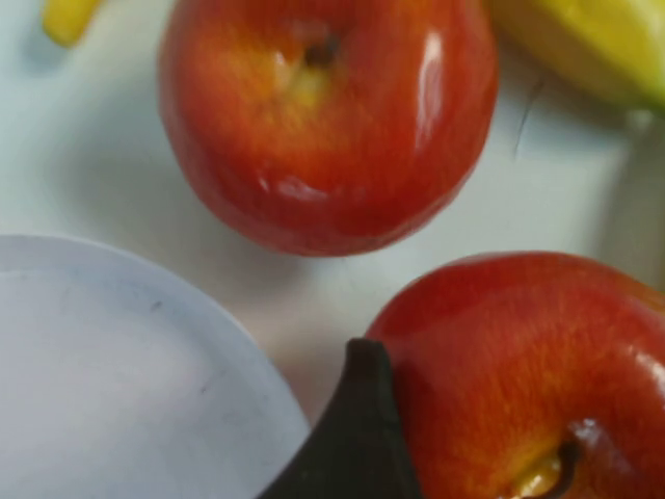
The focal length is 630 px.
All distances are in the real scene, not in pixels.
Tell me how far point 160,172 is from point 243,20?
8.4cm

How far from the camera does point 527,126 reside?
198 millimetres

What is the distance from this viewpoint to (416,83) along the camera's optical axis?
0.424 ft

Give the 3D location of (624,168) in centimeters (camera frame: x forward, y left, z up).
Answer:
(19.8, -9.2, 3.0)

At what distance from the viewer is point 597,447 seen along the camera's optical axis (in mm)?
99

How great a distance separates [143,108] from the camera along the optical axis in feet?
0.66

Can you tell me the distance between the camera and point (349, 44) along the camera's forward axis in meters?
0.13

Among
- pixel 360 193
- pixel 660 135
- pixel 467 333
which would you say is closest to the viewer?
pixel 467 333

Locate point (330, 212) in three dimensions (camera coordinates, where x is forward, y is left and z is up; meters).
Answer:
(0.138, 0.000, 0.011)

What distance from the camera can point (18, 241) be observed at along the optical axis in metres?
0.19

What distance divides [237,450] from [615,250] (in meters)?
0.14

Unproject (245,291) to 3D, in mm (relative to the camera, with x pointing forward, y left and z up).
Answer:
(203, 27, -9)

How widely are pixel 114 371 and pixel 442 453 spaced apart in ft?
0.45

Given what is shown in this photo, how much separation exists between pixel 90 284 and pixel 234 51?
103mm

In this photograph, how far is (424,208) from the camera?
14.5cm

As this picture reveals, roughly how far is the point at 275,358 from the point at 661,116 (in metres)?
0.14

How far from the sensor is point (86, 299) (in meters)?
0.20

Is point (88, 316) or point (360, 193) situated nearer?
point (360, 193)

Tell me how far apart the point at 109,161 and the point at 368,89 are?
0.348 feet

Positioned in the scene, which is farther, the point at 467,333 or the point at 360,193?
the point at 360,193

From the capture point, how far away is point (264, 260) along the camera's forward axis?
0.20 m

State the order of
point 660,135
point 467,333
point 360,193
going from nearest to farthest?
point 467,333 → point 360,193 → point 660,135
